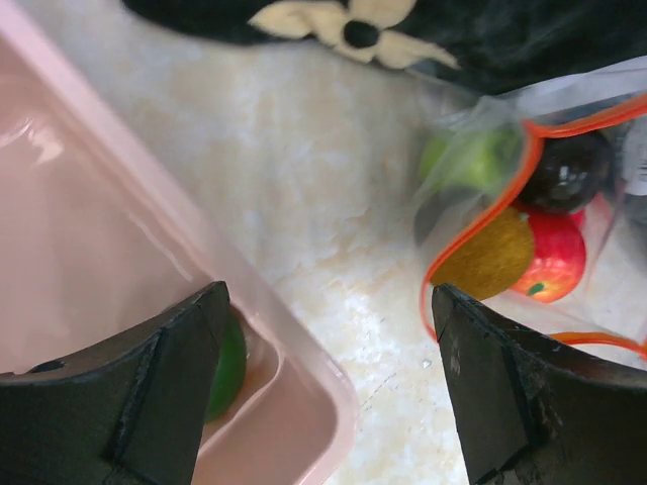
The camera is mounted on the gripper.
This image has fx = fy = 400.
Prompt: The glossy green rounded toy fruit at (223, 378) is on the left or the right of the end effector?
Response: left

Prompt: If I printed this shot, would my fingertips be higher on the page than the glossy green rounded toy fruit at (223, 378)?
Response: yes

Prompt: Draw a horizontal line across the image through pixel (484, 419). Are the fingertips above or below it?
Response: above

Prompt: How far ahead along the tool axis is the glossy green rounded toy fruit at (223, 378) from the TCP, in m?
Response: approx. 0.017 m

